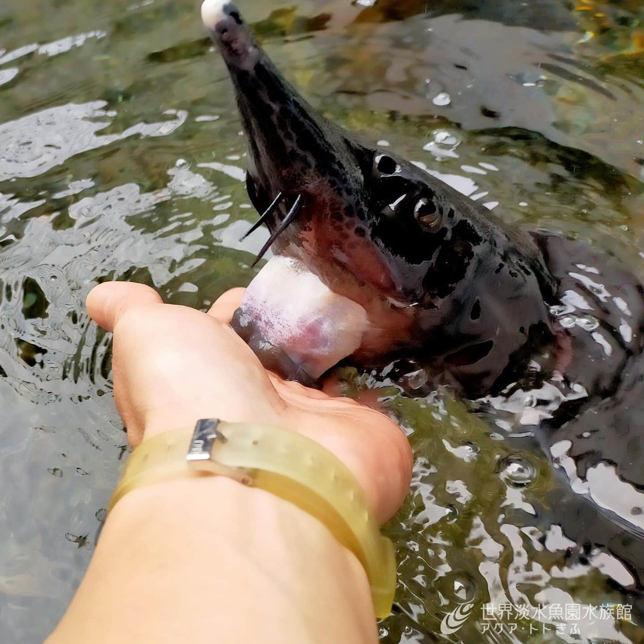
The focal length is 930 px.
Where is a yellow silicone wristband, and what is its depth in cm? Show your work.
Pixel: (283, 480)
Opposite edges: (159, 434), (391, 544)
Size in pixels = sqrt((391 - 159)^2 + (544 - 434)^2) = 257 px
Actual size ≈ 6.4 cm
Depth = focal length * actual size / size in pixels = 930 * 6.4 / 257 = 23.2 cm
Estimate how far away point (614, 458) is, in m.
0.323
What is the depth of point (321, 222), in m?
0.273
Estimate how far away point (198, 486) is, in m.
0.223
